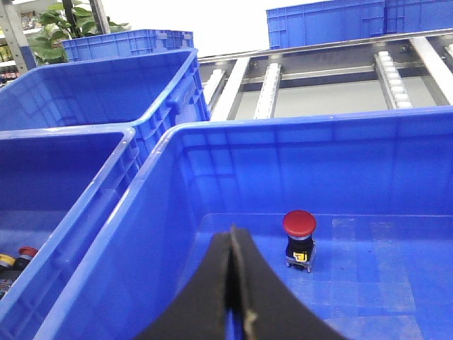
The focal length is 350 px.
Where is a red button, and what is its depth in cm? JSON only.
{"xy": [299, 222], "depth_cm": 41.0}
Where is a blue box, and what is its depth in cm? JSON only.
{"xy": [337, 20], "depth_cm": 137.1}
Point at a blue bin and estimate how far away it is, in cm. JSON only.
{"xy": [371, 173], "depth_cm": 44.8}
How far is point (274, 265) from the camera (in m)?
0.461
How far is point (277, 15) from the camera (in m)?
1.408
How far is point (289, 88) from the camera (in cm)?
107.4
